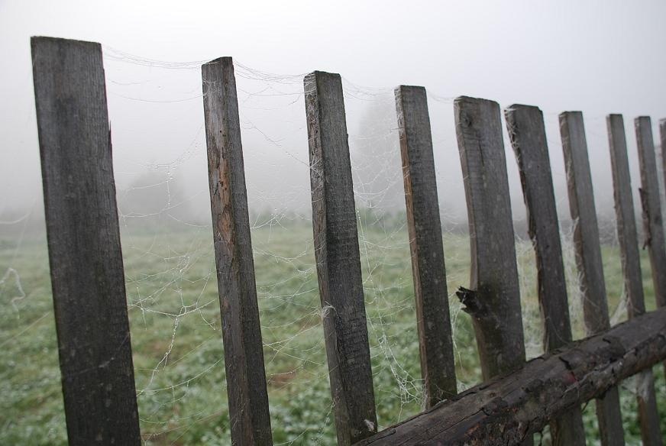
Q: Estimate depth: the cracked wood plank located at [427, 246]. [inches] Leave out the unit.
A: 41.6
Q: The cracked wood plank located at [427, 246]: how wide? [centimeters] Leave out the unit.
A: 5.2
